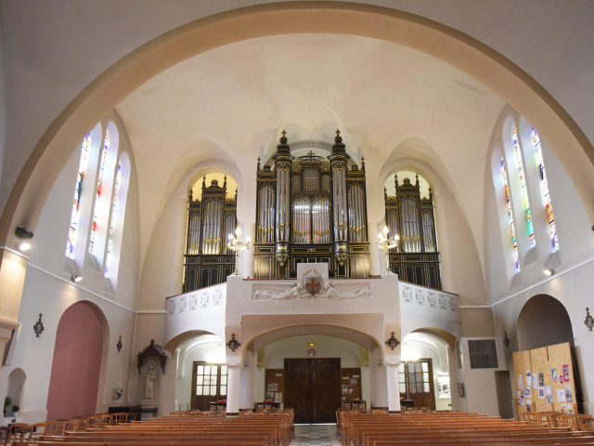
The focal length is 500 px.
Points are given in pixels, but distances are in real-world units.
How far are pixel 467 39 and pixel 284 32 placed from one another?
3746 millimetres

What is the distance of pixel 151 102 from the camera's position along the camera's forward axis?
15.9m

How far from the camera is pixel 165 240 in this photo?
737 inches

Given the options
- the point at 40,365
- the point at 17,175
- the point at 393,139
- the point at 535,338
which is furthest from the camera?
the point at 393,139

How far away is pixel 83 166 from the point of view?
14.5m

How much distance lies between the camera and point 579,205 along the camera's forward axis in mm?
11556

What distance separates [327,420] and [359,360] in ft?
8.84

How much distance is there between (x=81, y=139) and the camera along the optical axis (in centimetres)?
1047

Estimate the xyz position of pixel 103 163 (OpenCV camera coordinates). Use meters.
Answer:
(-6.01, -1.86, 15.74)

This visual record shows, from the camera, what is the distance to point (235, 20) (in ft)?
31.9

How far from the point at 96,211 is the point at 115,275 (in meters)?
2.17

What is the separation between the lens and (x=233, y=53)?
14.8m

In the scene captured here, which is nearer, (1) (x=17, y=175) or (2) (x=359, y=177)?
(1) (x=17, y=175)

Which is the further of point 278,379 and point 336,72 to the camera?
point 278,379

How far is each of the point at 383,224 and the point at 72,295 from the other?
10747mm

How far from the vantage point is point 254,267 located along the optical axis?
17.7 m

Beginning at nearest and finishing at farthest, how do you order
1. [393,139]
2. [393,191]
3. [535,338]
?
[535,338] → [393,139] → [393,191]

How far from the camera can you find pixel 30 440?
25.3 ft

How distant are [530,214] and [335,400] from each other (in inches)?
427

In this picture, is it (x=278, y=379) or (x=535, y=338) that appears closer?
(x=535, y=338)

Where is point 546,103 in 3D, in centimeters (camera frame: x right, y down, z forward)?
(489, -234, 967)

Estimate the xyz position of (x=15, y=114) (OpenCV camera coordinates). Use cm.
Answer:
(-536, -206, 969)

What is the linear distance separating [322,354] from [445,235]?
7.15 metres
